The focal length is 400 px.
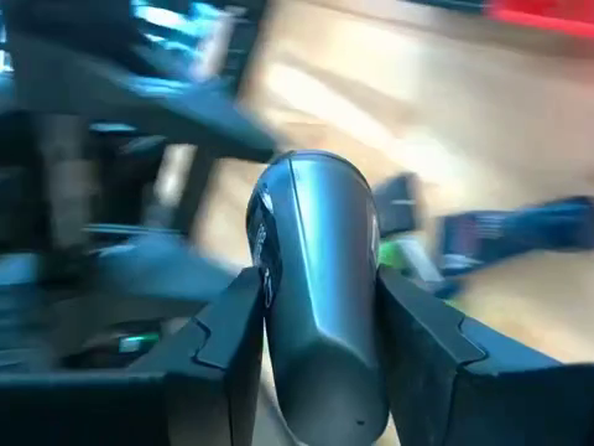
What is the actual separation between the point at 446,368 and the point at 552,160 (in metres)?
0.223

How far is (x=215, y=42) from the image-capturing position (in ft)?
1.884

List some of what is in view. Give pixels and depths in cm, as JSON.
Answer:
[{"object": "grey tube", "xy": [317, 285], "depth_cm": 8.6}]

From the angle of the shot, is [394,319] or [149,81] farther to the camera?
[149,81]

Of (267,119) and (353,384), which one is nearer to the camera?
(353,384)

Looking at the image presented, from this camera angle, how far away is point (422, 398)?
74 millimetres

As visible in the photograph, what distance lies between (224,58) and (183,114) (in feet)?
1.551

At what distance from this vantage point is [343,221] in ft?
0.319

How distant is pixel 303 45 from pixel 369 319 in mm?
415

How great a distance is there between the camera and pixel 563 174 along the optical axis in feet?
0.769

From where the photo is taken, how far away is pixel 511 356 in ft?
0.202

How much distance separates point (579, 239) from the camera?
200 millimetres

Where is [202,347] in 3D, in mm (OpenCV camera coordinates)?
(-15, 20, 64)

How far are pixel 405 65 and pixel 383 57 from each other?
2.8 cm

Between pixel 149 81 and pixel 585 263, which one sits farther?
pixel 585 263

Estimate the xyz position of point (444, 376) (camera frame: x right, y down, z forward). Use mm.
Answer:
(24, 25, 66)

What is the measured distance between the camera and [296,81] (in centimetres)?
44.6

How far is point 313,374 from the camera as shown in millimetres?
79
